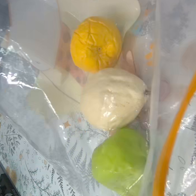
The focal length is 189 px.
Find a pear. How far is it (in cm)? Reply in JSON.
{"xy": [120, 161], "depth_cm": 19.9}
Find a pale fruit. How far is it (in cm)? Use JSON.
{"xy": [111, 98], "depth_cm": 20.9}
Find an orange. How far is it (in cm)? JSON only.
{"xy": [96, 45], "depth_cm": 22.4}
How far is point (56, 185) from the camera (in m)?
0.36
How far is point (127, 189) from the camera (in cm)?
21.1
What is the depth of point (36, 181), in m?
0.41
